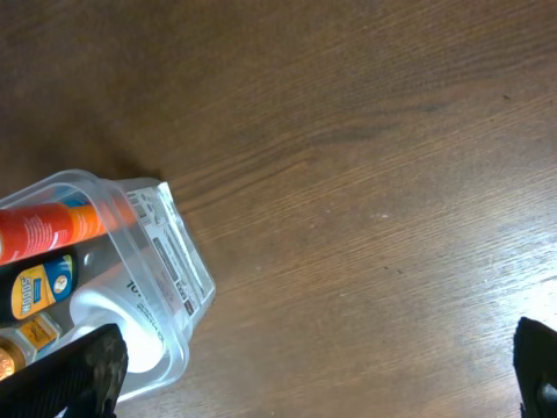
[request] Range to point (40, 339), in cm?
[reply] 31.6 centimetres
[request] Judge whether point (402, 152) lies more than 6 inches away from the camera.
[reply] yes
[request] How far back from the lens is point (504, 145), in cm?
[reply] 26.0 centimetres
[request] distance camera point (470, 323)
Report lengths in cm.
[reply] 28.6 centimetres
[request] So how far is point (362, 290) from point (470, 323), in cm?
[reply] 8.9 centimetres
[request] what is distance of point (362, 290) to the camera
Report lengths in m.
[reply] 0.295 metres
